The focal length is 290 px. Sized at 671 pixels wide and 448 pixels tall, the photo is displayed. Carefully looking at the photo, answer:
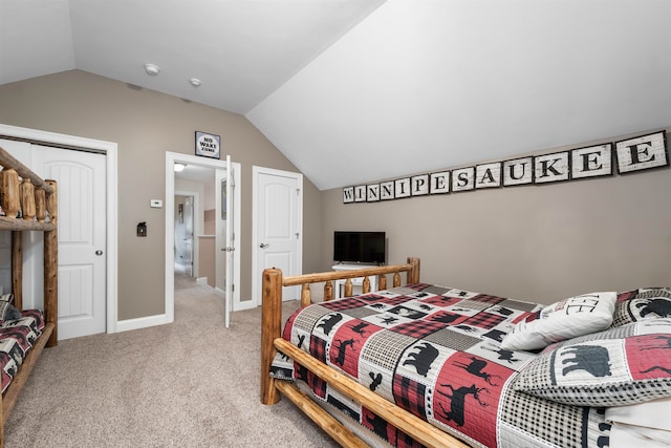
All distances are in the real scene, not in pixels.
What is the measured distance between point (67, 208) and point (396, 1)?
3550mm

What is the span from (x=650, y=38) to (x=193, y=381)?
3690 mm

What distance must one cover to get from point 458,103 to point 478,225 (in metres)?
1.21

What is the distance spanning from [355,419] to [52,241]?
122 inches

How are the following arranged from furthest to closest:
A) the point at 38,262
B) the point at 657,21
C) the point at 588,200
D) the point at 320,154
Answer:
the point at 320,154
the point at 38,262
the point at 588,200
the point at 657,21

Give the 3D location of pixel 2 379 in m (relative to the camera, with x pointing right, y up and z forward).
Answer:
(-1.69, -0.79, 1.45)

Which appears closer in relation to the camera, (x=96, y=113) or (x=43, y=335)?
(x=43, y=335)

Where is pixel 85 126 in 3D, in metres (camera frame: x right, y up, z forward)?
(-2.57, 1.00, 2.93)

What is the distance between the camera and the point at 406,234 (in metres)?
3.60

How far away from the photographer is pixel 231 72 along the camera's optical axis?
299cm

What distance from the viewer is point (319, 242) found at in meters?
4.86

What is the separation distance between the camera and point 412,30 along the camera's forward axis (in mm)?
2139

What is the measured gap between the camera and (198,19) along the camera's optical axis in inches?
87.0

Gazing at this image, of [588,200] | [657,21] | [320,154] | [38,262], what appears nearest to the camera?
[657,21]

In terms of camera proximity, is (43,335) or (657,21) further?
(43,335)

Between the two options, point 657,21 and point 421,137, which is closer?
point 657,21

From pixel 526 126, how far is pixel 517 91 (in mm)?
355

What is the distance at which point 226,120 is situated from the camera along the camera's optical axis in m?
3.88

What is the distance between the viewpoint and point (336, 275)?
2.05m

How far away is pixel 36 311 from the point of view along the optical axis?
8.11 ft

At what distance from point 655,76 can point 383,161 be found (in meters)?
2.28

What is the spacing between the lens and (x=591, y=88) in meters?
2.01

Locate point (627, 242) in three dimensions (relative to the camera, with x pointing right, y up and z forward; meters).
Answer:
(2.16, -0.14, 2.11)
